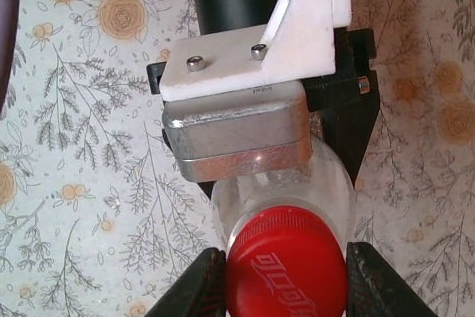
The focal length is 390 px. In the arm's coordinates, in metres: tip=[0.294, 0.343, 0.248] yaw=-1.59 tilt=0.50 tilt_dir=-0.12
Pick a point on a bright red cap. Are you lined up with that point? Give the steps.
Bright red cap: pixel (285, 291)
Going straight down, the gripper lands at: (284, 264)
Error right in the image ≈ -0.001 m
Error up in the image ≈ -0.004 m
Image right, in the arm's axes = (cos(yaw), sin(yaw)) = (cos(-1.59), sin(-1.59)) = (-0.019, -1.000)
Image up, in the arm's axes = (-sin(yaw), cos(yaw)) = (1.000, -0.019)
Move = error right × image right + error up × image up = -0.001 × (-0.019, -1.000) + (-0.004) × (1.000, -0.019) = (-0.004, 0.001) m
New position = tip + move = (0.294, 0.343) + (-0.004, 0.001) = (0.290, 0.344) m
Distance to move = √((-0.004)² + 0.001²) = 0.004 m
Lined up (within 0.02 m)? 0.004 < 0.02, so yes
